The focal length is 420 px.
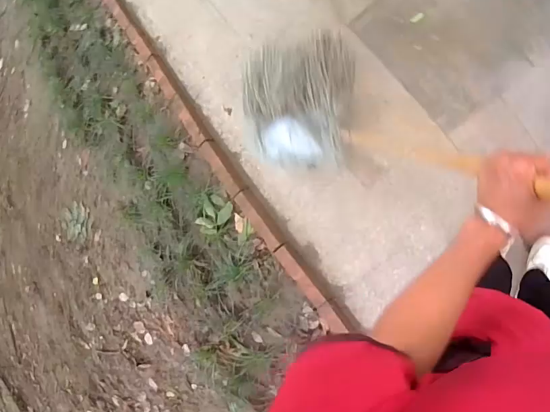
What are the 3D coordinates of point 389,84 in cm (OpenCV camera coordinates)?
(33.6, -36.6, 117.5)

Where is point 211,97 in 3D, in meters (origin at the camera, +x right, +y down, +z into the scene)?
(-0.238, -0.401, 1.494)

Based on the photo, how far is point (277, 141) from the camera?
116.3 cm

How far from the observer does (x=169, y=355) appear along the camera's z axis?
1574mm

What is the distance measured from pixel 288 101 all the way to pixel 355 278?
595 mm

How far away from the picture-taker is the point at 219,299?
1.449 m

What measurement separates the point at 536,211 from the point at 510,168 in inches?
2.18

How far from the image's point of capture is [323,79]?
3.433 ft

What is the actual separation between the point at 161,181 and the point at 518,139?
121.6 cm

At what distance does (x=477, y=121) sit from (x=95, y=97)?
4.953 ft

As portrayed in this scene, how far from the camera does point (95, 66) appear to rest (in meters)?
1.697

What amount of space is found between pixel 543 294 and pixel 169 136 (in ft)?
4.339

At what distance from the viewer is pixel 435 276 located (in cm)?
40.5

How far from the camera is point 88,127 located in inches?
66.21

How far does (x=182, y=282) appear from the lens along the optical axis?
4.909 ft

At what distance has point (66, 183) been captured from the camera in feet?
5.872

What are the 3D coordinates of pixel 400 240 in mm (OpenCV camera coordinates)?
(382, 105, 1227)
